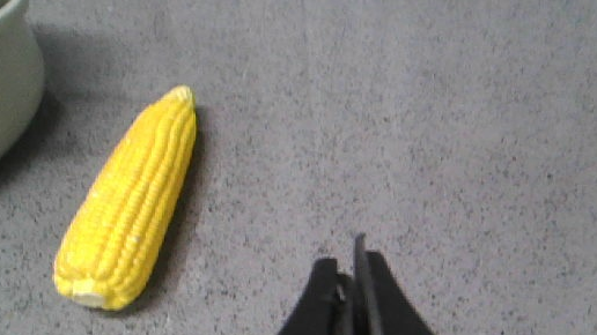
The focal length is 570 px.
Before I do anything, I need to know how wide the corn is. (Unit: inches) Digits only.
1.9
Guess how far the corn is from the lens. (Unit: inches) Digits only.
11.9
